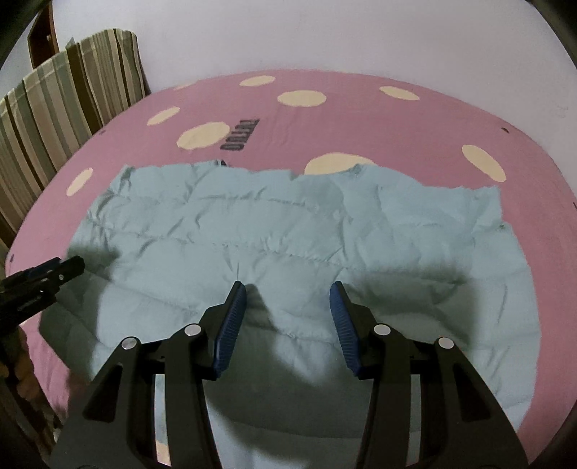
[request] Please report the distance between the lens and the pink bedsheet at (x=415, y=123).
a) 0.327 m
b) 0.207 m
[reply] a) 0.327 m
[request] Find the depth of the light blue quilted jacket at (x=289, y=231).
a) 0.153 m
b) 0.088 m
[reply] a) 0.153 m
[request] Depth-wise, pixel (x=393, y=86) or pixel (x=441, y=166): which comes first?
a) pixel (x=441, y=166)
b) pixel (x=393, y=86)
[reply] a) pixel (x=441, y=166)
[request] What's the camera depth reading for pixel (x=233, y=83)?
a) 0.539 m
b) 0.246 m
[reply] a) 0.539 m
